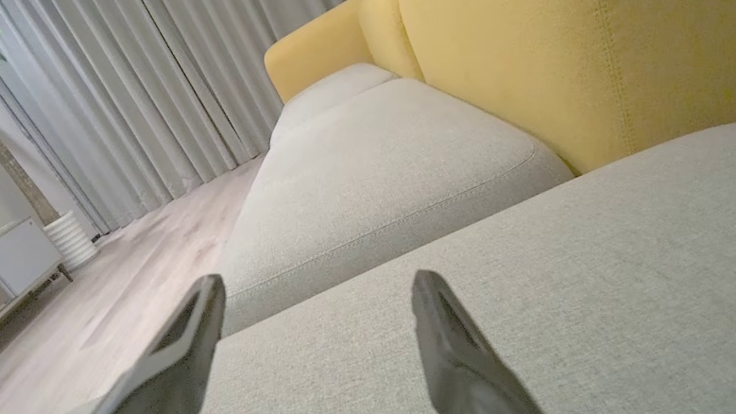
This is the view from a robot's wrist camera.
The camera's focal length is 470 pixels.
Q: Estimate the real-world distance between the surface at (522, 146) and the surface at (315, 35).
A: 2.36 m
Q: How far into the scene is the surface at (522, 146), counting from the camera?
A: 0.67 m
Q: How far into the scene is the surface at (39, 110), counting from the camera?
A: 3.43 m
